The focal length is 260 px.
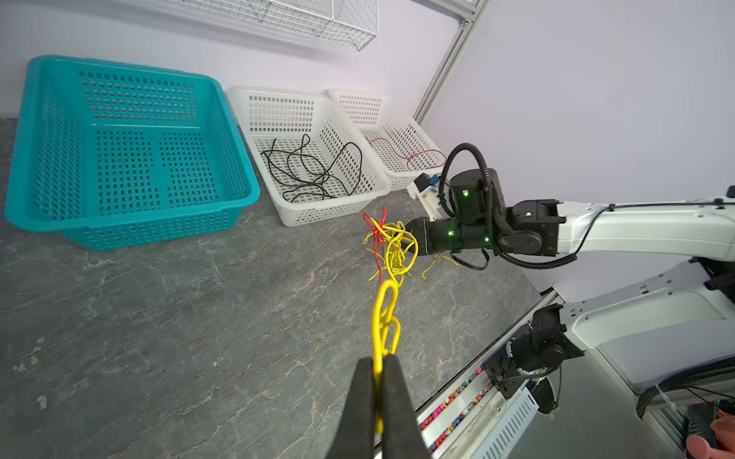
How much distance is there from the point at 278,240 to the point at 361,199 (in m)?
0.181

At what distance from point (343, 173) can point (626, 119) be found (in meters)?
0.680

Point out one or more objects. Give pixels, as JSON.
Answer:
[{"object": "yellow cable", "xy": [397, 246]}]

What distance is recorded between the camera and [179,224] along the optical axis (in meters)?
0.394

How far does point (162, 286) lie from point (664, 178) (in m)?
0.999

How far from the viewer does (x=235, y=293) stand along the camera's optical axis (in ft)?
1.385

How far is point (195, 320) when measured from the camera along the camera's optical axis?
1.245ft

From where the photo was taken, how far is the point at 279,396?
366mm

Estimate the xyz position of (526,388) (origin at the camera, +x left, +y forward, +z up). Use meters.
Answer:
(-0.318, 0.534, -0.314)

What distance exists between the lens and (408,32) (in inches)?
29.76

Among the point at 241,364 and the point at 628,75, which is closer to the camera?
the point at 241,364

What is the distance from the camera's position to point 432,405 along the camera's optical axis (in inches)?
17.50

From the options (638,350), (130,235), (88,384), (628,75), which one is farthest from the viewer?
(638,350)

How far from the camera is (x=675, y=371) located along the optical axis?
1.968 feet

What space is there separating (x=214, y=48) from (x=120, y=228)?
41.1 centimetres

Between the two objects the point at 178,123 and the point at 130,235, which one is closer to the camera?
the point at 130,235

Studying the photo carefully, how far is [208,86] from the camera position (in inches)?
21.69

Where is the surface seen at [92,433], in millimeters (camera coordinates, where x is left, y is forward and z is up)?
(306, 283, -212)
